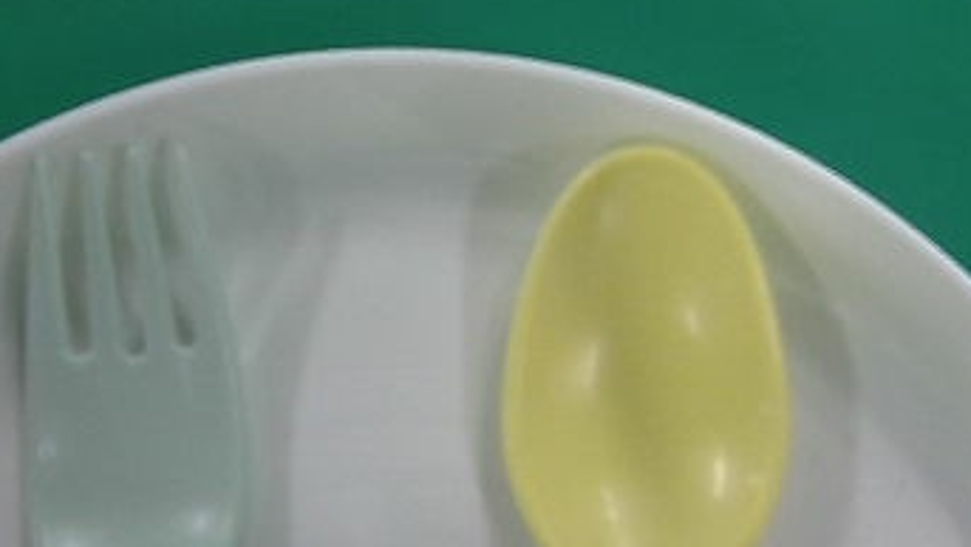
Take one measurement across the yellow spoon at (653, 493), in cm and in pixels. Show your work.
True span ≈ 3.1 cm
Opposite edges: (513, 493), (782, 493)
Span in pixels = 782 − 513 = 269 px
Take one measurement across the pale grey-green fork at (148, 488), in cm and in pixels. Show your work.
True span ≈ 2.5 cm
Opposite edges: (24, 488), (244, 488)
Span in pixels = 244 − 24 = 220 px
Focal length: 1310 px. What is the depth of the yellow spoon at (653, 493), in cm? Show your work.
Distance = focal length × true span / span in pixels = 1310 × 3.1 / 269 = 15.1 cm
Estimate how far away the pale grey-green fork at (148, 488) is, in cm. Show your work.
Distance = focal length × true span / span in pixels = 1310 × 2.5 / 220 = 14.9 cm
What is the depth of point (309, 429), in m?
0.161
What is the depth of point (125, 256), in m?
0.156
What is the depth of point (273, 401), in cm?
16.1
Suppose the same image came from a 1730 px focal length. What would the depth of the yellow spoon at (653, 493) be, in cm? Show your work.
Distance = focal length × true span / span in pixels = 1730 × 3.1 / 269 = 19.9 cm
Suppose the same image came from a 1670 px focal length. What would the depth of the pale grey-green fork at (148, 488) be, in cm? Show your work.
Distance = focal length × true span / span in pixels = 1670 × 2.5 / 220 = 19.0 cm
